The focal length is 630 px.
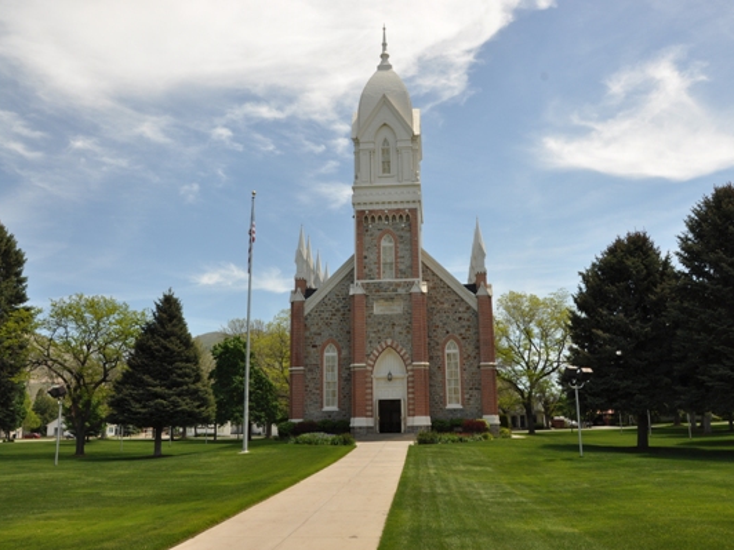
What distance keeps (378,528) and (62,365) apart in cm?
3265

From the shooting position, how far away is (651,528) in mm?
10639

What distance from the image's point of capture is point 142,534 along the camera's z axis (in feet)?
36.8

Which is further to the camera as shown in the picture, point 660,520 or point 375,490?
point 375,490

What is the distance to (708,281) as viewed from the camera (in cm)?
2663

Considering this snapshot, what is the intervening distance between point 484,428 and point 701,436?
1590 centimetres

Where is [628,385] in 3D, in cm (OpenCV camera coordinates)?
(1209, 510, 2896)

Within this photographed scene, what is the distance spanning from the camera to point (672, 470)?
62.8 feet

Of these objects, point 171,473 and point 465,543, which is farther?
point 171,473

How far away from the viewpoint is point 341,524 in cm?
1189

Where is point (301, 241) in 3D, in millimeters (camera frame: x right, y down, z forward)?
(-4624, -2342, 45026)

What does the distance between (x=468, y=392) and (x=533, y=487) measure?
23.0 meters

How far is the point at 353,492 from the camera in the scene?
16172mm

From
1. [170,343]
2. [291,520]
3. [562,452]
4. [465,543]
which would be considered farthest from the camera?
[170,343]

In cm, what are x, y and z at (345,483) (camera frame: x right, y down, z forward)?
(-61, 599, 1826)

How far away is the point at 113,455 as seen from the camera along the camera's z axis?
38.4 metres

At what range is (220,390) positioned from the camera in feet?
177

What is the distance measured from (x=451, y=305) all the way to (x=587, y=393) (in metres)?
12.6

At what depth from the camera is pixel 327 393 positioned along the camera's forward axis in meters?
40.5

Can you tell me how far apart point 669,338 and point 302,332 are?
71.9 feet

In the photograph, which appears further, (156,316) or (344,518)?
(156,316)

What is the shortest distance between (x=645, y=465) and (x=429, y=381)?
1941 centimetres

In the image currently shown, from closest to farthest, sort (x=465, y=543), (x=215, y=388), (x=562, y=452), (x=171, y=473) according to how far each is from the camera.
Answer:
1. (x=465, y=543)
2. (x=171, y=473)
3. (x=562, y=452)
4. (x=215, y=388)
